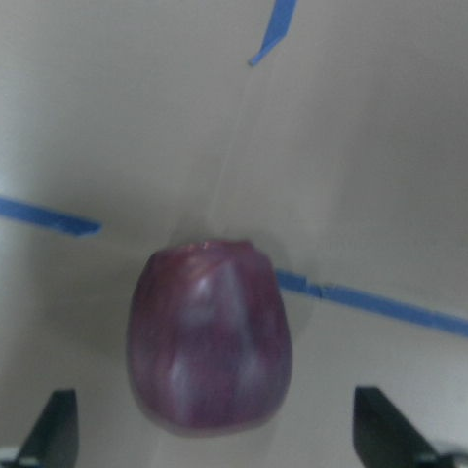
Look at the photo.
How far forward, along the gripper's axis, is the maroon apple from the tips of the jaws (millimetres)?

The approach depth from the fingertips to the maroon apple is about 12 millimeters.

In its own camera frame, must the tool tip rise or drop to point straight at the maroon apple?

Per the wrist feed, pointing the jaws at the maroon apple needs a move up.

